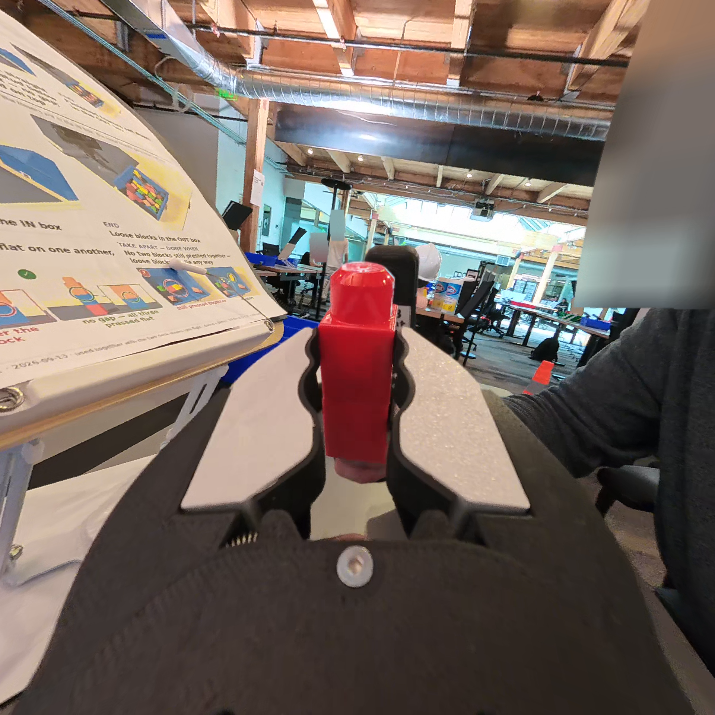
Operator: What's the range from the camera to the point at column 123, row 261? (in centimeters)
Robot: 20.9 centimeters.
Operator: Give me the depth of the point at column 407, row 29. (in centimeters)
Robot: 324.4 centimeters.
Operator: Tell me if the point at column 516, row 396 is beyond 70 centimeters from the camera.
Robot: No.
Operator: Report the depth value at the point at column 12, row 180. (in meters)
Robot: 0.174 meters.
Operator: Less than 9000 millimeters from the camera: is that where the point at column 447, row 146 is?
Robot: Yes.
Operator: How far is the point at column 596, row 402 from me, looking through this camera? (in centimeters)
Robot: 39.2 centimeters.
